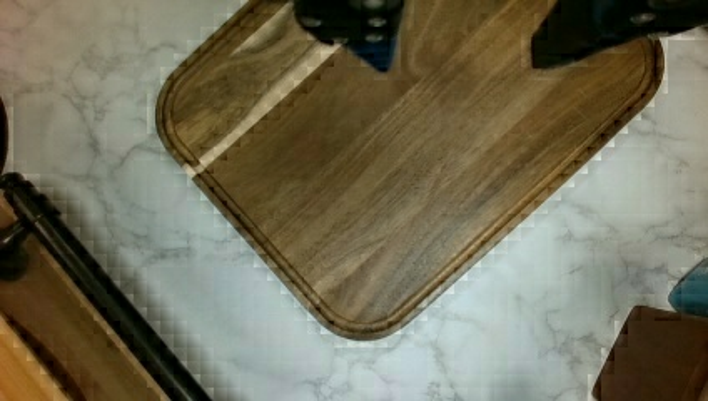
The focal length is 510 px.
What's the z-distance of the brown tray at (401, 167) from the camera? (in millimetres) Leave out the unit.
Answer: 454
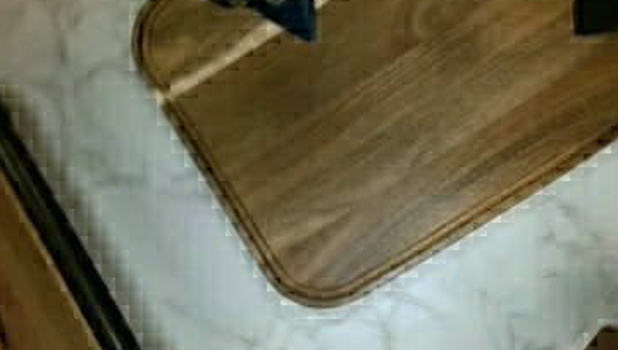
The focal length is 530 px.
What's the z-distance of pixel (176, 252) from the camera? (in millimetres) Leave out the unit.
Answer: 450
